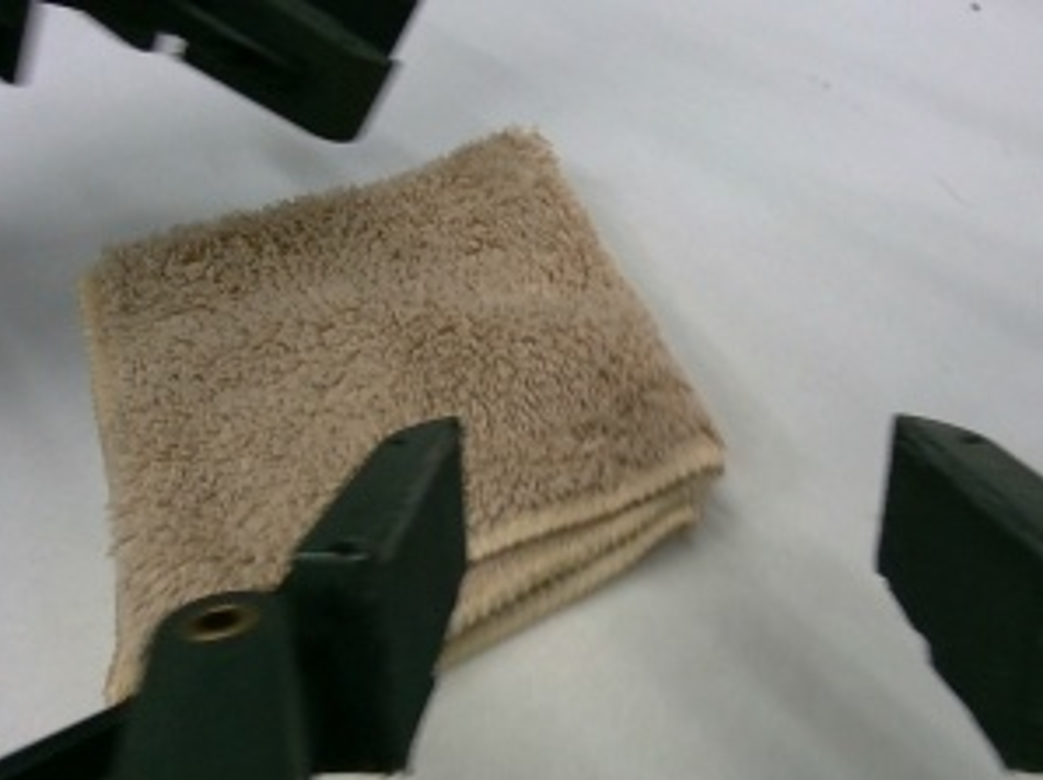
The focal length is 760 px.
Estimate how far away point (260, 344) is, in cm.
18.7
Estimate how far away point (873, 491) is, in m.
0.16
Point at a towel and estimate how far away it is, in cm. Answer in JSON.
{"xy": [376, 351], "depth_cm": 18.0}
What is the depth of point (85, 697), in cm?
15.9
